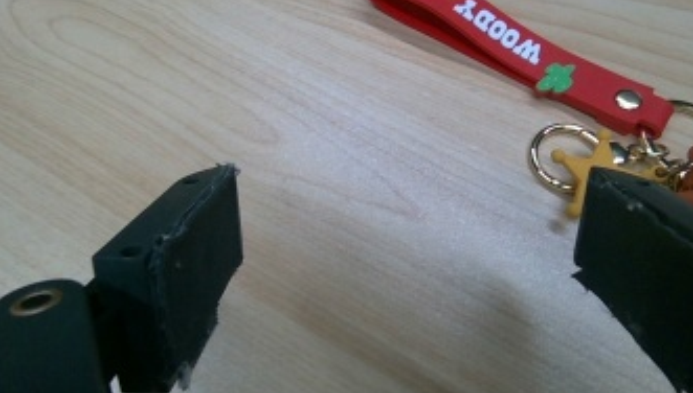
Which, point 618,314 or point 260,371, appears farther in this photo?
point 260,371

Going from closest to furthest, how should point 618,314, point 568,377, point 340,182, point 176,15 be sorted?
point 618,314 → point 568,377 → point 340,182 → point 176,15

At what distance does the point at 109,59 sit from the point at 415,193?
11.7 cm

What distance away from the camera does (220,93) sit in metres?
0.15

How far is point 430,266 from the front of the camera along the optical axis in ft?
0.41

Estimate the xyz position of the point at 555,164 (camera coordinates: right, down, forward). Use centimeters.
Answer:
(6.3, -1.0, 13.3)

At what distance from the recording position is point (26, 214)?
0.14 m

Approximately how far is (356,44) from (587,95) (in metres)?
0.08

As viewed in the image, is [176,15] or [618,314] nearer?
[618,314]

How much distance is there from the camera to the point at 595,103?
13.5 centimetres

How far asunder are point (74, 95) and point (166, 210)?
106 mm

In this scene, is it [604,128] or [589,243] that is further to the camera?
[604,128]

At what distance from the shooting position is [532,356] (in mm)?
113

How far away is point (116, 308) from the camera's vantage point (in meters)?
0.07

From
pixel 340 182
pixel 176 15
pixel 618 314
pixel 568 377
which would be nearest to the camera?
pixel 618 314

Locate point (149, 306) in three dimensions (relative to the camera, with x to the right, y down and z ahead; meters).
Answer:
(-0.028, 0.015, 0.067)

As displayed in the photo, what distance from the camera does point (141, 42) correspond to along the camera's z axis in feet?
0.54

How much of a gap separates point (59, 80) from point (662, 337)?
184 mm

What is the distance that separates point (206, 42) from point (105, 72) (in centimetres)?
3.5

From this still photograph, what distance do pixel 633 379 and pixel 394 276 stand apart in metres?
0.06

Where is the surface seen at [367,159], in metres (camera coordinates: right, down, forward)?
(0.007, -0.011, 0.139)

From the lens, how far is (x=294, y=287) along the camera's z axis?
0.408 feet

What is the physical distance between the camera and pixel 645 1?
0.16m
